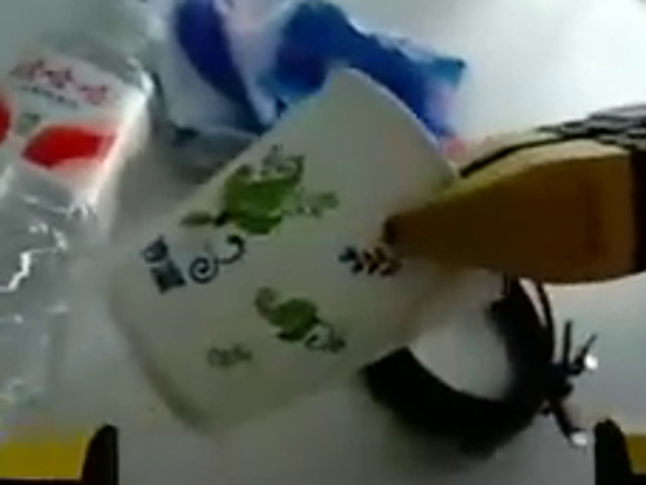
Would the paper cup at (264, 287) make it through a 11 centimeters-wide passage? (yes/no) yes
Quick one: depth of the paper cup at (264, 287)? ~5.0 inches
